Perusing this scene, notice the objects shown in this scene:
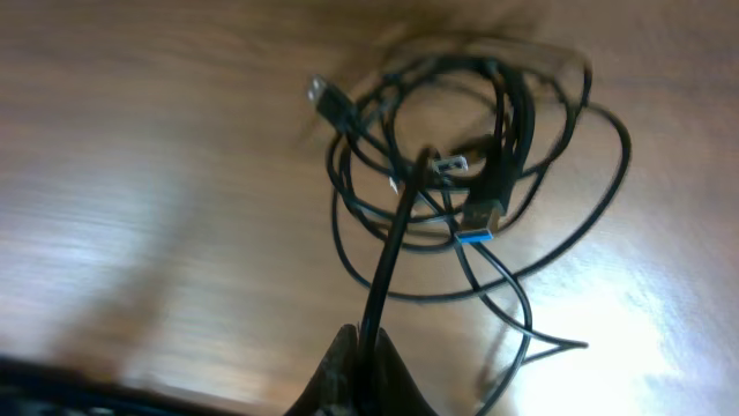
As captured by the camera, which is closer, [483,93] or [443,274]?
[483,93]

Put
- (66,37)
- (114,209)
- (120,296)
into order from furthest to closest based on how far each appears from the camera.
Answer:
1. (120,296)
2. (114,209)
3. (66,37)

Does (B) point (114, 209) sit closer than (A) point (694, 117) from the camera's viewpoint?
No

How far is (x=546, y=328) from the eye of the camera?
27.9 cm

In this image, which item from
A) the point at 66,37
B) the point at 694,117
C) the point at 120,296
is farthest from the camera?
the point at 120,296

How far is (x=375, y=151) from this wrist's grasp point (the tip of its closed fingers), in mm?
182

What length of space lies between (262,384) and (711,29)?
413 millimetres

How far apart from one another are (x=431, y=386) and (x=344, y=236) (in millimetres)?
148

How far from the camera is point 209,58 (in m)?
0.263

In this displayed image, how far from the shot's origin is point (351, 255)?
28.9 cm

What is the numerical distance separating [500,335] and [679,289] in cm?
12.3

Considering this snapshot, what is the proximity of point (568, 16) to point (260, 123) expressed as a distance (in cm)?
20.9

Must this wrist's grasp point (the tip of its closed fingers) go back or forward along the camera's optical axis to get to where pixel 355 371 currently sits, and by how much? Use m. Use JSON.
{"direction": "back", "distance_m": 0.022}

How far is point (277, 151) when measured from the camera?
274mm

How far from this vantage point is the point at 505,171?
238 millimetres

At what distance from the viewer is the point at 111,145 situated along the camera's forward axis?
0.972ft

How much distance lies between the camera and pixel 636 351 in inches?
10.70

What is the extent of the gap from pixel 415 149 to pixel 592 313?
175 millimetres

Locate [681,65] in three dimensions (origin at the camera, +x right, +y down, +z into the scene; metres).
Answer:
(0.184, -0.082, 0.217)

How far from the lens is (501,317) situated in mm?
282

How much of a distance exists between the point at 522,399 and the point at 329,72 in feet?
0.958

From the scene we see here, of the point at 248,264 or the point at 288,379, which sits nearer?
the point at 248,264

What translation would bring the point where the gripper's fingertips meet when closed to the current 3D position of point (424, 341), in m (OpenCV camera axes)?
(0.047, 0.073, 0.205)

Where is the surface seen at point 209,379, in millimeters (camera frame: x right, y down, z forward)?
(-148, 163, 351)

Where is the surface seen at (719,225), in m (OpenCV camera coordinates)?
(0.227, 0.012, 0.238)

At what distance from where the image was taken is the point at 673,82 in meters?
0.220

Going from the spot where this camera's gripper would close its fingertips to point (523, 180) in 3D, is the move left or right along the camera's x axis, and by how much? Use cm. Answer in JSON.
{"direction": "right", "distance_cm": 10.6}
